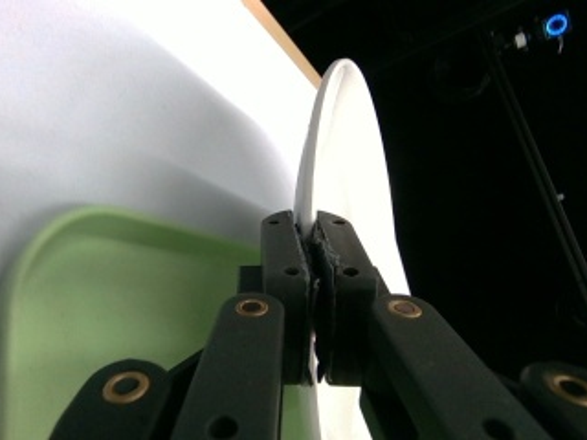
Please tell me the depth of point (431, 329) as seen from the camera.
6.8 cm.
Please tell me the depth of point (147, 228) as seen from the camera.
15.0 cm.
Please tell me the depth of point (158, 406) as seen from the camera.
5.1 cm.
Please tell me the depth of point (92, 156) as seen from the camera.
15.5 cm.
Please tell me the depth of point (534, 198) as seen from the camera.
133.7 cm.
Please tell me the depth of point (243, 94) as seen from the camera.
29.5 cm.
